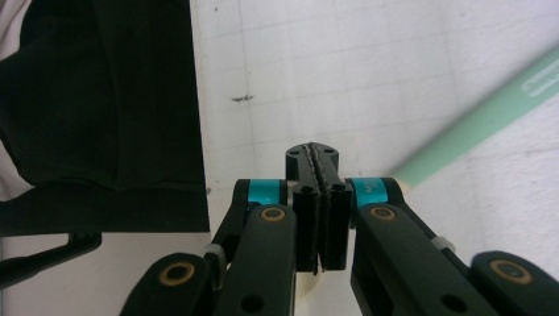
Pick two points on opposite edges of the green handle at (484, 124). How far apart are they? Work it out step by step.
Physical size ≈ 1.5 cm
Edge pixels: (472, 108), (492, 135)
Size in the image = sqrt((492 - 472)^2 + (135 - 108)^2) = 34 px
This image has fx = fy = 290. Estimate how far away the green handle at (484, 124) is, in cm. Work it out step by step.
Depth = focal length * physical size / size in the image = 290 * 1.5 / 34 = 12.8 cm
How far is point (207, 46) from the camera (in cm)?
14.8
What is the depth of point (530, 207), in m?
0.12
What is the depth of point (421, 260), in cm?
5.5
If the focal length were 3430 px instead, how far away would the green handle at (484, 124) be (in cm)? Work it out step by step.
Depth = focal length * physical size / size in the image = 3430 * 1.5 / 34 = 151.3 cm
